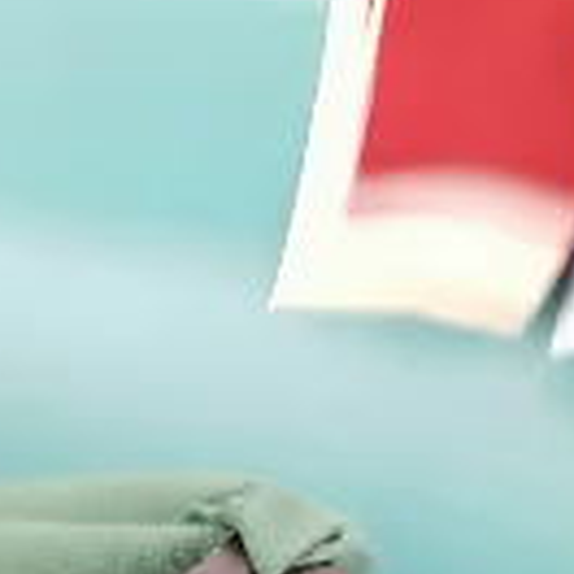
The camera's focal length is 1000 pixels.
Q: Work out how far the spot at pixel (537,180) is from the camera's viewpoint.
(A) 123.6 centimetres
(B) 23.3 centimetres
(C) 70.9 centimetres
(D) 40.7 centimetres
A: C
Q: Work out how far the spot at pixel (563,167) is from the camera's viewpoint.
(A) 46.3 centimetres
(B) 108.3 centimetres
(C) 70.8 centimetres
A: C
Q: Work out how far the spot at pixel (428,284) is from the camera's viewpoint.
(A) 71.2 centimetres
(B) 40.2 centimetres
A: A
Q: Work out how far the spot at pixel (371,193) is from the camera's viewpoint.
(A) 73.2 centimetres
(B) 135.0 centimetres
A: A
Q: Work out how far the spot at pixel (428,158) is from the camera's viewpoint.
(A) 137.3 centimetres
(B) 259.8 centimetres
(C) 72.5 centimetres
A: C
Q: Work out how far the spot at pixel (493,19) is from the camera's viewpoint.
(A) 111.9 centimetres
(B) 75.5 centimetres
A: B
